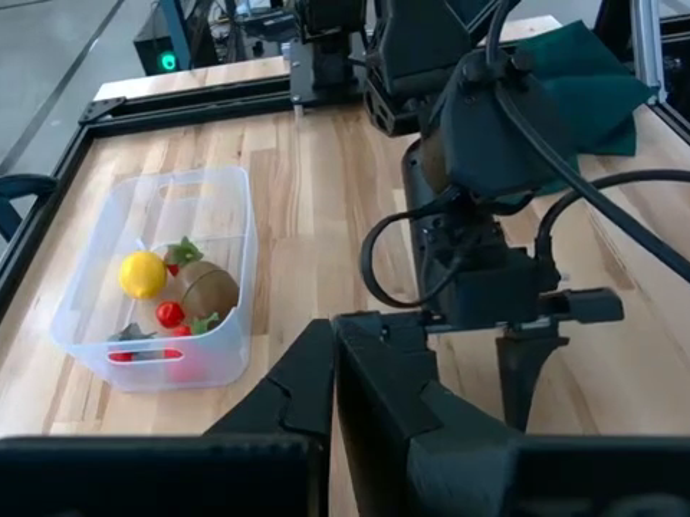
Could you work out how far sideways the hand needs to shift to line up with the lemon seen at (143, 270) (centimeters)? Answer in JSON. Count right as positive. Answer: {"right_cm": -15.2}
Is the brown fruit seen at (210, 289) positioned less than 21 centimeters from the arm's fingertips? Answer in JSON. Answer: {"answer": false}
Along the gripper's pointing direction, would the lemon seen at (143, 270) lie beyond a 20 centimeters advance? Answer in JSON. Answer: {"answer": true}
